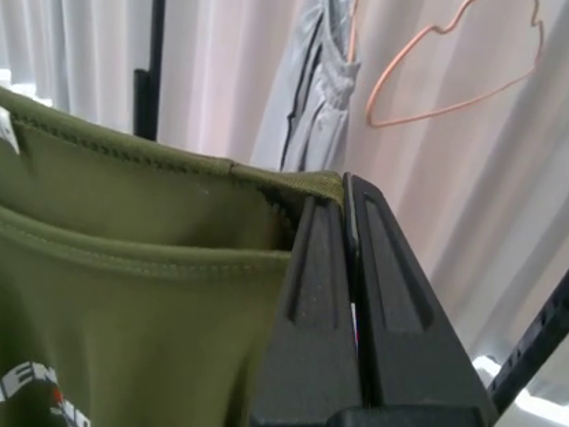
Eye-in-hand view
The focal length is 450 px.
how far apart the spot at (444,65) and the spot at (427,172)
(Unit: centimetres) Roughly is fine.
~28 centimetres

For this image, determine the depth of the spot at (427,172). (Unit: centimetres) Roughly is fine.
The depth is 117 centimetres.

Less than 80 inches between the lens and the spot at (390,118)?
yes

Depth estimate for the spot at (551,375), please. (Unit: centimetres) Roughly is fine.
I'd estimate 115 centimetres.

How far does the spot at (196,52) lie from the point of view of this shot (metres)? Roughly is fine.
The camera is 1.48 metres from the spot at (196,52).

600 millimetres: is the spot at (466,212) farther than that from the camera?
yes

